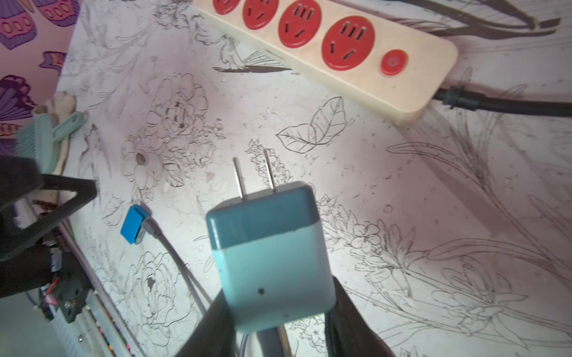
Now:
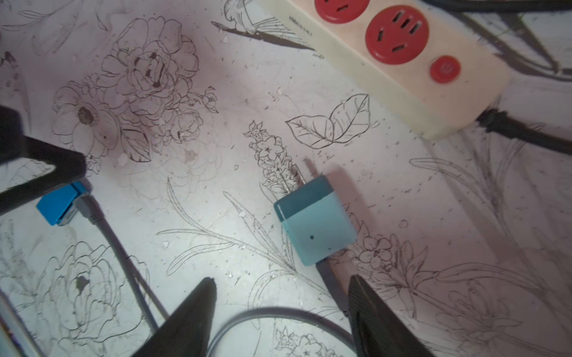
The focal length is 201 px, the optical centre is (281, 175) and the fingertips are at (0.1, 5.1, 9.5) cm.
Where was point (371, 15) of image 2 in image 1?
[324, 33]
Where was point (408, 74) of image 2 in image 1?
[361, 74]
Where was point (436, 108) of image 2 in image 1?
[390, 99]
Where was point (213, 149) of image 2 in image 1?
[225, 168]
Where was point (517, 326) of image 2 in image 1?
[523, 300]
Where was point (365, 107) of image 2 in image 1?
[340, 108]
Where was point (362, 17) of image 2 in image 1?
[316, 37]
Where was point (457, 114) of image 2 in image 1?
[410, 100]
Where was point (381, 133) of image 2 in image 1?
[357, 128]
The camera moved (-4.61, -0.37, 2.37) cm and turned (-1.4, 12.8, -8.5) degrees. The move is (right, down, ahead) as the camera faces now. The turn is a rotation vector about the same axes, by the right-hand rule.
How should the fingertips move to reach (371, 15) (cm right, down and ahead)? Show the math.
In image 1: (324, 33)
Lens distortion: small
Without the rotation = (324, 33) rotated by (1.4, -12.8, 8.5) degrees = (299, 35)
Disparity in x = 299 - 371 = -72 px
Pixels from centre = 299 - 281 = 18 px
Depth = (focal length * move right - pixels from centre * move ahead) / disparity = (201 * (-4.61) - 18 * 2.37) / (-72) = (-926.61 - 42.66) / (-72) = -969.27 / (-72) = 13.5 cm
Right of the camera ~ 6.1 cm
Down from the camera ~ -10.0 cm
From the fingertips = (right, down, depth) - fingertips = (6.1, -10.0, 13.5) - (0.1, 5.1, 9.5) = (6.0, -15.1, 4.0) cm
Is that point where the fingertips would close? no
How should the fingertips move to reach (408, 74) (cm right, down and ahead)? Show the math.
In image 1: (361, 74)
Lens distortion: small
Without the rotation = (361, 74) rotated by (1.4, -12.8, 8.5) degrees = (327, 84)
Disparity in x = 327 - 408 = -81 px
Pixels from centre = 327 - 281 = 46 px
Depth = (focal length * move right - pixels from centre * move ahead) / disparity = (201 * (-4.61) - 46 * 2.37) / (-81) = (-926.61 - 109.02) / (-81) = -1035.63 / (-81) = 12.8 cm
Right of the camera ~ 8.2 cm
Down from the camera ~ -6.0 cm
From the fingertips = (right, down, depth) - fingertips = (8.2, -6.0, 12.8) - (0.1, 5.1, 9.5) = (8.1, -11.1, 3.3) cm
Is that point where the fingertips would close? no
